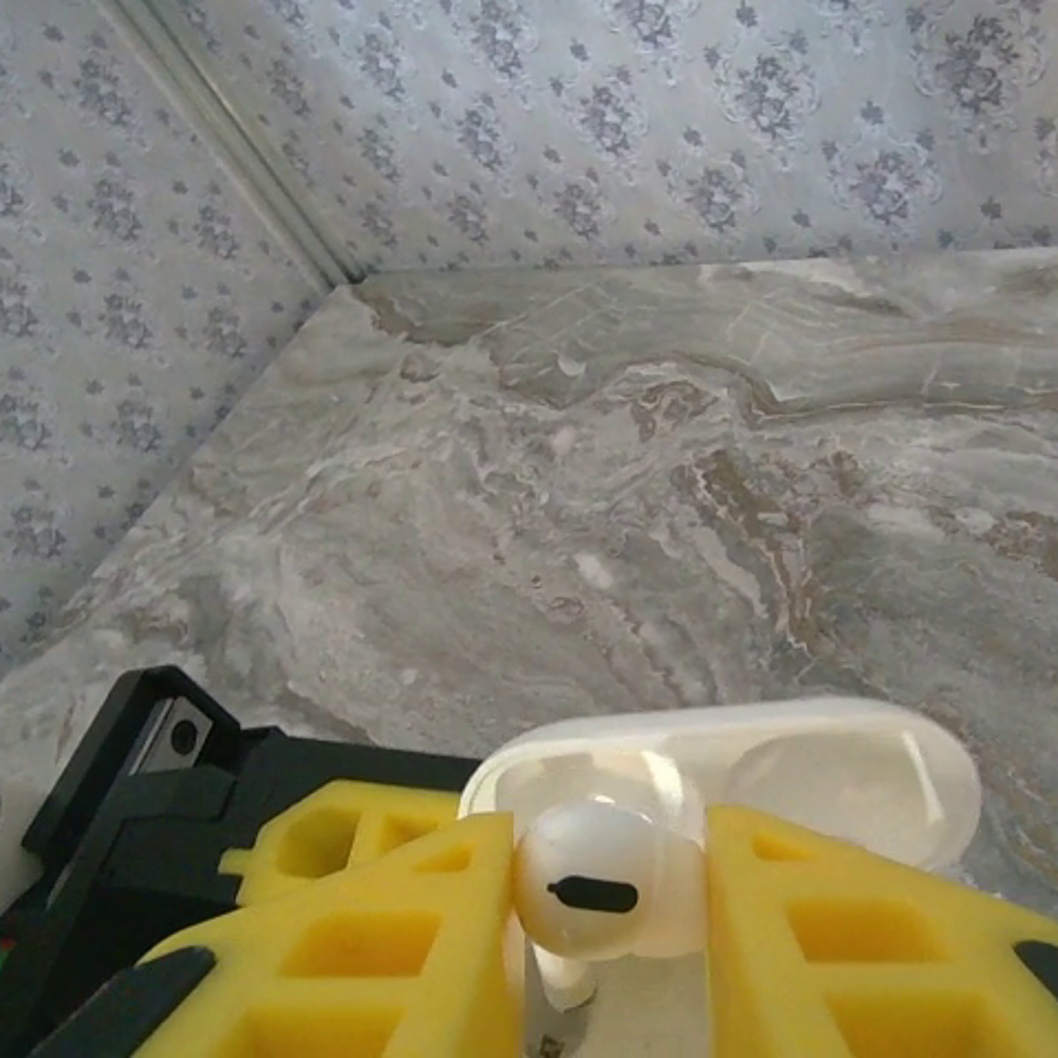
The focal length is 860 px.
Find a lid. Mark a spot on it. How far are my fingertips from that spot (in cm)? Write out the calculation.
Where the fingertips would meet: pixel (614, 856), depth ≈ 9.3 cm
Lid: pixel (869, 772), depth ≈ 10.2 cm
Forward = object depth − fingertip depth = 10.2 − 9.3 = 0.9 cm
Right of the fingertips ≈ 3.0 cm
Down from the fingertips ≈ -0.7 cm
Straight-line distance = √(forward² + right² + down²) = √(0.9² + 3.0² + (-0.7)²) = 3.2 cm
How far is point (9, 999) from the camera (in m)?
0.110
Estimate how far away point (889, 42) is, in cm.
44.1
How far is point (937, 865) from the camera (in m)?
0.102
